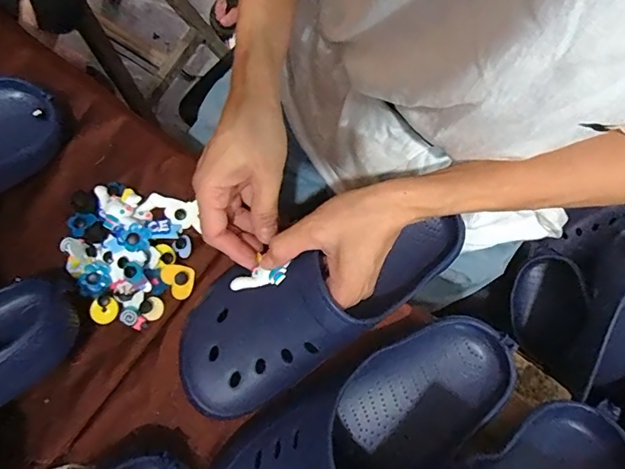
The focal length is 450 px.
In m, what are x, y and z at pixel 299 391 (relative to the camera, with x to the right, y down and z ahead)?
(-0.010, 0.124, 0.354)

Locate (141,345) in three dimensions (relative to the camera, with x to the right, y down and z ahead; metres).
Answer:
(-0.154, 0.100, 0.407)

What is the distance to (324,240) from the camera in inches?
12.40

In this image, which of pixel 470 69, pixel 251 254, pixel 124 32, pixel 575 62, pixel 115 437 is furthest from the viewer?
pixel 124 32

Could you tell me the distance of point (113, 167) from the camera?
0.43 m

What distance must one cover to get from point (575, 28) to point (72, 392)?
0.45m

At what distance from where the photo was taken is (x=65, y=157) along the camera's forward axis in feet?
1.42

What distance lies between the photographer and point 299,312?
329mm

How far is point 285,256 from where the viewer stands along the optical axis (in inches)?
12.91

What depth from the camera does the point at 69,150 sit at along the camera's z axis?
1.425 ft

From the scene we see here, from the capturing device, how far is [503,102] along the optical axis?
23.6cm

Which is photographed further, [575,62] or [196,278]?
[196,278]

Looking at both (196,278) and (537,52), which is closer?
(537,52)

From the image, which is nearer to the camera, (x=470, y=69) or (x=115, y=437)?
(x=470, y=69)

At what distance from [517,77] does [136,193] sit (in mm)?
334

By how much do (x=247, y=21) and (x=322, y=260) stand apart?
7.10 inches

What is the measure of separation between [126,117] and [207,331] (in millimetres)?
233

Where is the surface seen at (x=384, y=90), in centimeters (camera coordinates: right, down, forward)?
(5.1, -10.1, 31.6)

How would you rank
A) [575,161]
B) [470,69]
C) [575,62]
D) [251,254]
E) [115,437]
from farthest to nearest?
[115,437] > [251,254] > [575,161] > [470,69] > [575,62]

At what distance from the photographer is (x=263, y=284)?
1.138 ft

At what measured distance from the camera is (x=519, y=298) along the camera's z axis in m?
0.59

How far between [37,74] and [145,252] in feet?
0.76

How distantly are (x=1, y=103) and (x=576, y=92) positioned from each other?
458 millimetres
